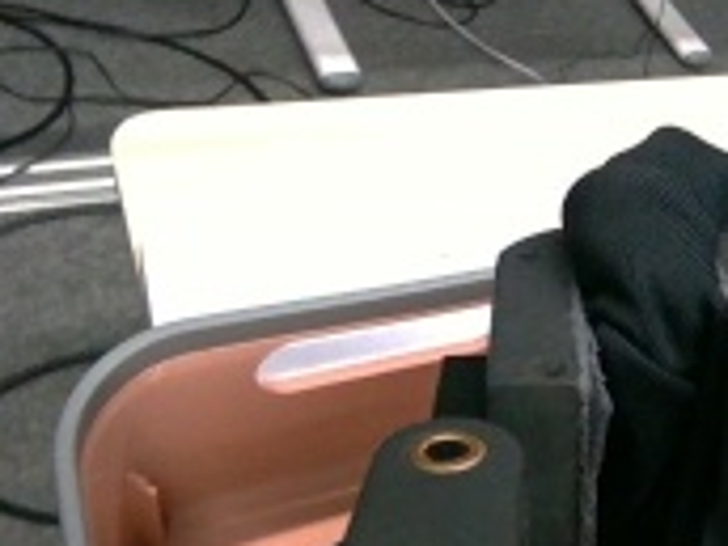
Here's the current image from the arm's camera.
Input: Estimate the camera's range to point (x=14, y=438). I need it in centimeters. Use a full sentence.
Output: Point (x=14, y=438) appears at a camera distance of 111 cm.
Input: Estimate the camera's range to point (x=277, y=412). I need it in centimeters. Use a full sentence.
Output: Point (x=277, y=412) appears at a camera distance of 30 cm.
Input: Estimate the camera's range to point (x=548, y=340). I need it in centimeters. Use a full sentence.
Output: Point (x=548, y=340) appears at a camera distance of 8 cm.
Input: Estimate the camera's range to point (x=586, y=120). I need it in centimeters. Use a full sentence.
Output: Point (x=586, y=120) appears at a camera distance of 53 cm.
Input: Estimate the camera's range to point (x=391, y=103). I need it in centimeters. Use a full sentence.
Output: Point (x=391, y=103) appears at a camera distance of 51 cm.
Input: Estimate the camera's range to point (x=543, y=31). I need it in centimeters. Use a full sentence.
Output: Point (x=543, y=31) appears at a camera distance of 176 cm.
